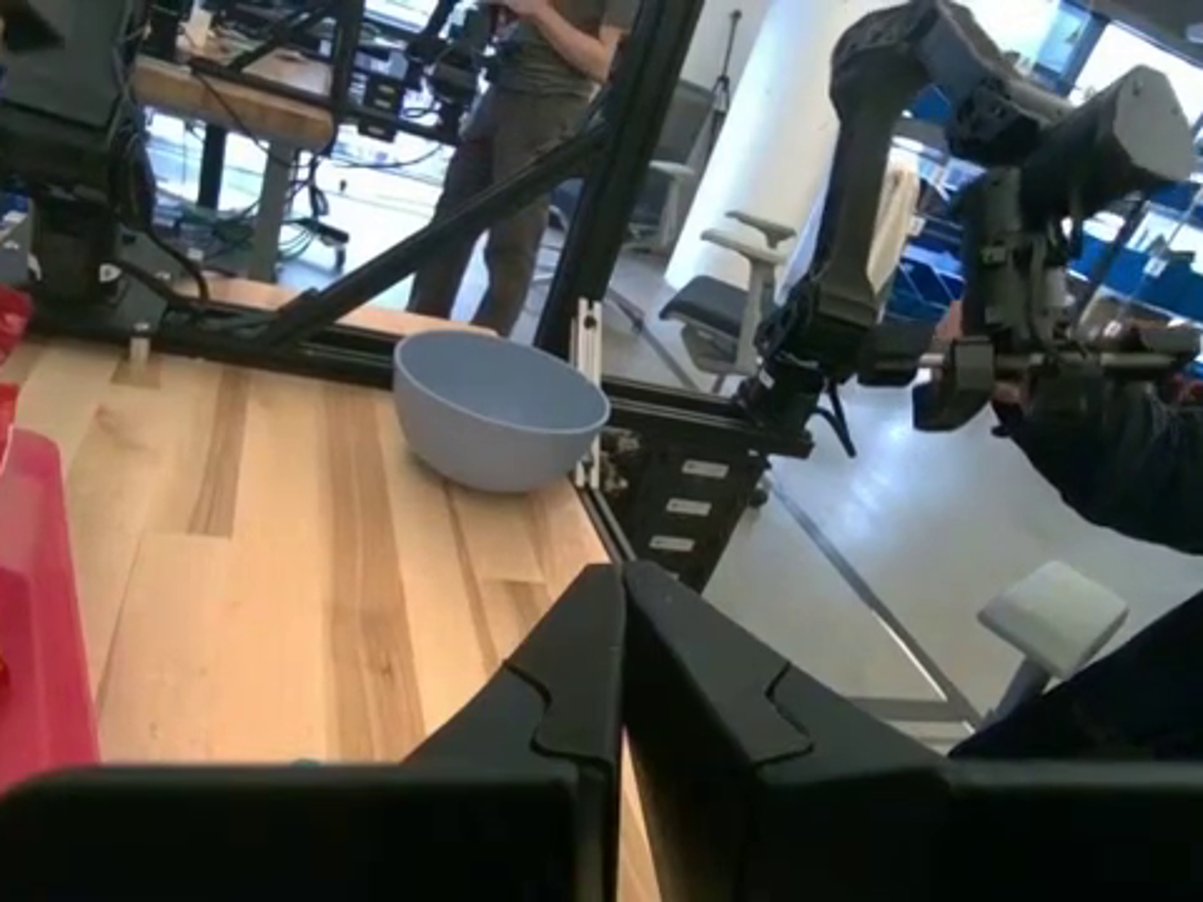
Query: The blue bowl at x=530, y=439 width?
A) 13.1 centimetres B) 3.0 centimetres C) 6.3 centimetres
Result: A
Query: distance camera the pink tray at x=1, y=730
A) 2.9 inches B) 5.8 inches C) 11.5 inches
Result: C
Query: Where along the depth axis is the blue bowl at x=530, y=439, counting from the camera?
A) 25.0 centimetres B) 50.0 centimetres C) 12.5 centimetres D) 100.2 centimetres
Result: B
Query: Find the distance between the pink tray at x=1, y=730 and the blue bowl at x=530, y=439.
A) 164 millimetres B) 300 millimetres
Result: B
